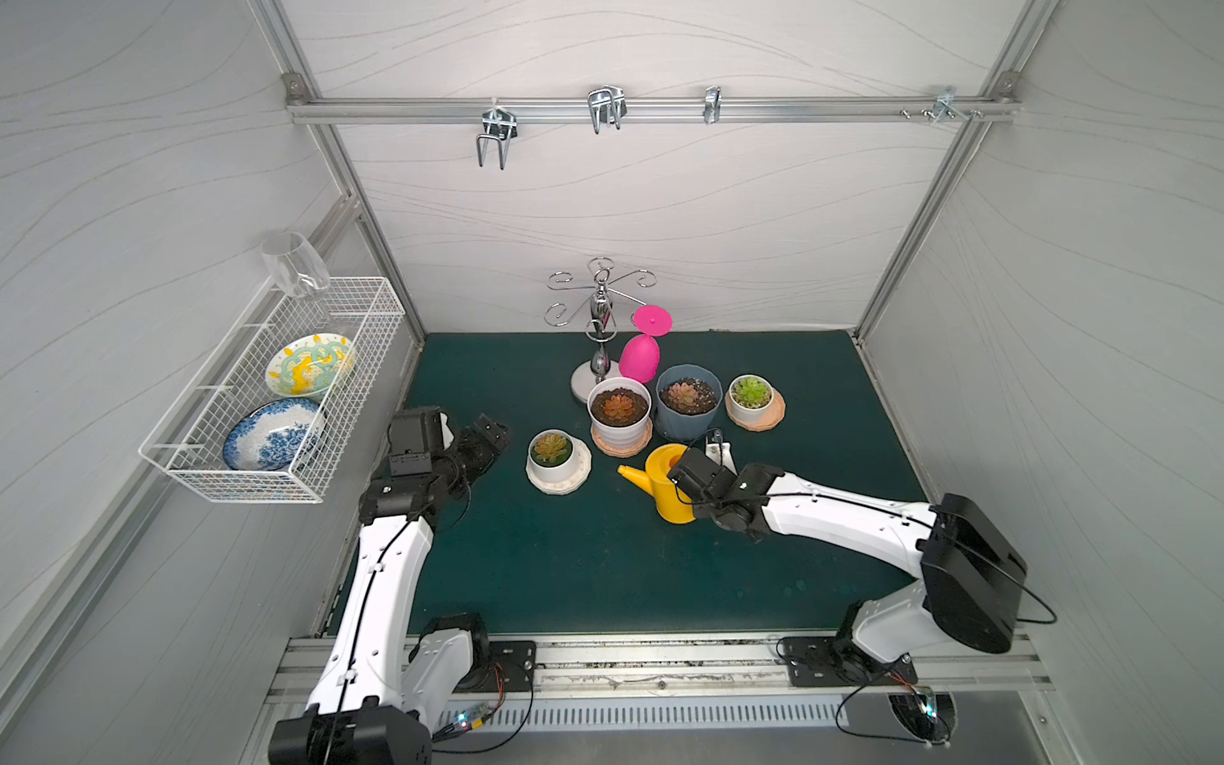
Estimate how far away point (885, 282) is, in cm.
113.5
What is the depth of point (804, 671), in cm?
74.4
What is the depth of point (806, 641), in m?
0.77
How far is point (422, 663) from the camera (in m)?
0.56
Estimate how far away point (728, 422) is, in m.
1.06
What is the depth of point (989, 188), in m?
0.89
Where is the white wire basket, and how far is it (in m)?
(266, 420), 0.632 m
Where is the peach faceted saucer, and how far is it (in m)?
(776, 411), 1.079 m
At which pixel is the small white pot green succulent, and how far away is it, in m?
(750, 394), 0.983 m
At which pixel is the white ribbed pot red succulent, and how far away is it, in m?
(619, 407), 0.958 m
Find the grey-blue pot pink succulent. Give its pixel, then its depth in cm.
(686, 396), 98.0 cm
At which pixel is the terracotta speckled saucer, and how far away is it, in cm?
(616, 452), 99.8 cm
